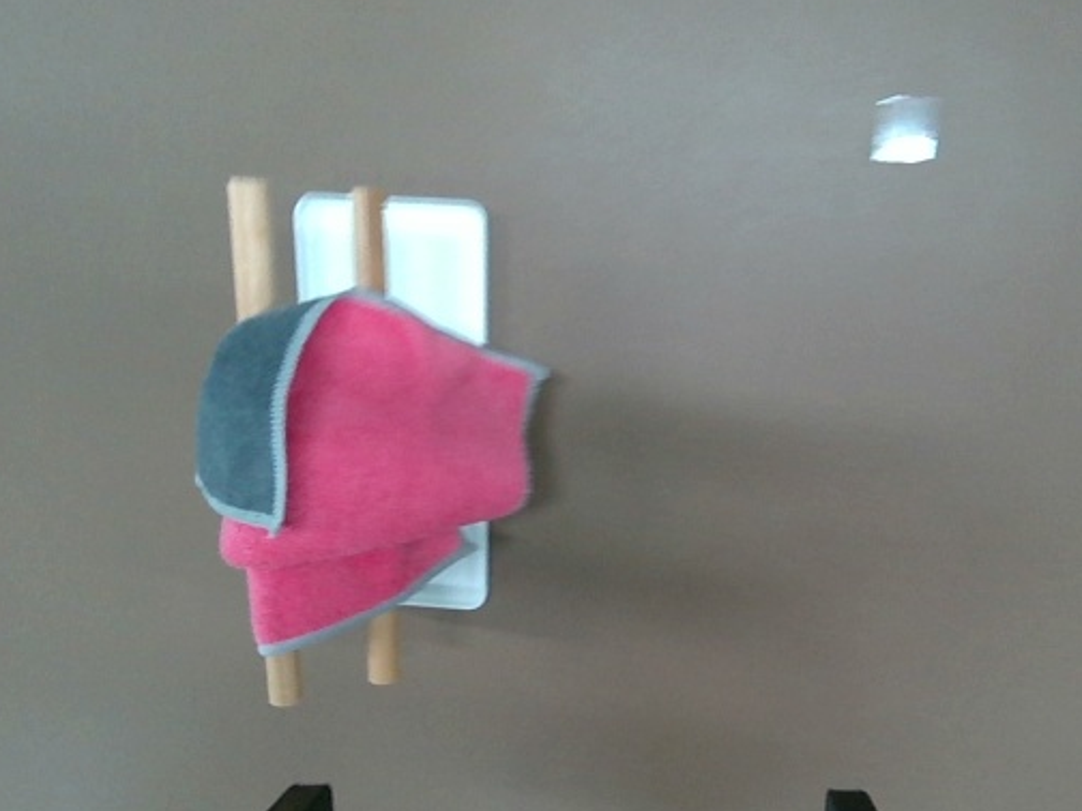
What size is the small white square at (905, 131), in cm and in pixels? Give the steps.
True size ≈ 3.3 cm
Edge pixels: (903, 164), (908, 98)
Size in pixels = √((908 - 903)² + (164 - 98)²) = 66 px
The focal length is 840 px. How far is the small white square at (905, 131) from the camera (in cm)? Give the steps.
Distance = focal length · true size / size in pixels = 840 · 3.3 / 66 = 42.0 cm
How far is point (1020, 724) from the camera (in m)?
0.521
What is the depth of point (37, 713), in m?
0.562
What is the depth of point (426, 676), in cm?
53.7
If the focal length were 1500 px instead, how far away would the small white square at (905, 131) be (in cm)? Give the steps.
Distance = focal length · true size / size in pixels = 1500 · 3.3 / 66 = 75.0 cm
